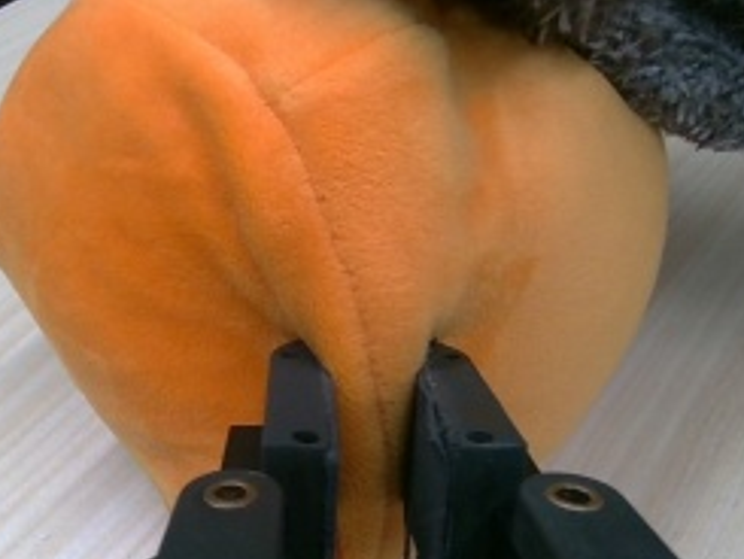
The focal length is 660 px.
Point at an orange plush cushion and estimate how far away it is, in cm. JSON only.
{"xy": [347, 174], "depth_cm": 9.9}
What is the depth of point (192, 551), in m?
0.061
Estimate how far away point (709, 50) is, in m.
0.114
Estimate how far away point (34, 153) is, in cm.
11.1
